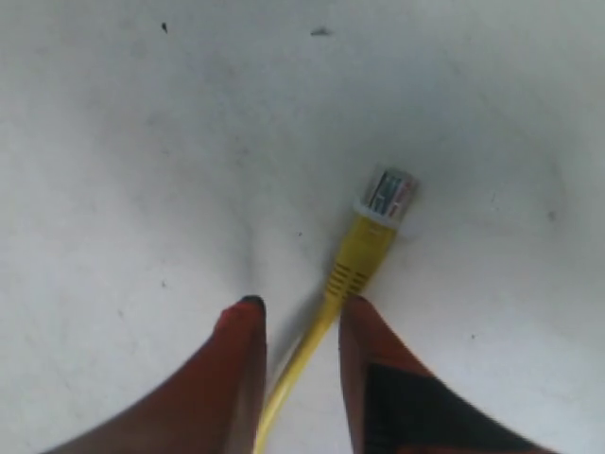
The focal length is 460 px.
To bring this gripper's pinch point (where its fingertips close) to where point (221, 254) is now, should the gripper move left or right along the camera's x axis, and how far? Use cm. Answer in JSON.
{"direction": "left", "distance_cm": 2.5}

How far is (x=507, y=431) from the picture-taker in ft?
0.216

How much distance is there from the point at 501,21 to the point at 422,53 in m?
0.020

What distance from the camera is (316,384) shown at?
0.138 metres

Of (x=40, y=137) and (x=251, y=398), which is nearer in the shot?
(x=251, y=398)

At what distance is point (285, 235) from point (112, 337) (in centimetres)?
6.7

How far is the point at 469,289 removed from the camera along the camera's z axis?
0.125m

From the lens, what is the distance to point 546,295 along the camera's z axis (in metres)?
0.121

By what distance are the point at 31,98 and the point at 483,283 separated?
0.146 m

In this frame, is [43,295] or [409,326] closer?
[409,326]

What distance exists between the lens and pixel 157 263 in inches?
5.69

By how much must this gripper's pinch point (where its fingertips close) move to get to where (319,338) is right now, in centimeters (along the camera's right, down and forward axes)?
(0.4, 0.6, 1.3)

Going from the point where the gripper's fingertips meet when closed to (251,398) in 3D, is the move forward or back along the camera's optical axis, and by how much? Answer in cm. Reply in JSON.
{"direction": "back", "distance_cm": 2.2}

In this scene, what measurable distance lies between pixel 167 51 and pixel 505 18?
0.301ft

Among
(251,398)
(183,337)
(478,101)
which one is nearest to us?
(251,398)

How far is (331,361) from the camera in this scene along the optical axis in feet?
0.446

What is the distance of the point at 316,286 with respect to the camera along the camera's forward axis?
134mm

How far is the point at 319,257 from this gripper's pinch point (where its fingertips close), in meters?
0.022

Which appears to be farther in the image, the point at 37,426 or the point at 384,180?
the point at 37,426

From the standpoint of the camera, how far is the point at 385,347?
9.0cm

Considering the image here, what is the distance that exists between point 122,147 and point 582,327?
5.42 inches

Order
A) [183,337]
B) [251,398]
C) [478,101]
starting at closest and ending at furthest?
[251,398] → [478,101] → [183,337]

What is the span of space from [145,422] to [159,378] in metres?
0.092

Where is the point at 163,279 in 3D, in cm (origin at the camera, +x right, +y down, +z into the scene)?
(-4.3, 2.3, 14.5)

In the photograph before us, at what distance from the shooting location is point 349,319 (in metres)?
0.103

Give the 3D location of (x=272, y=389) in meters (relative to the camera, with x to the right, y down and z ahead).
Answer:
(-0.008, 0.055, 0.141)

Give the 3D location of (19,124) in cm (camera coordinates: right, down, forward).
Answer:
(-9.0, -2.6, 15.0)
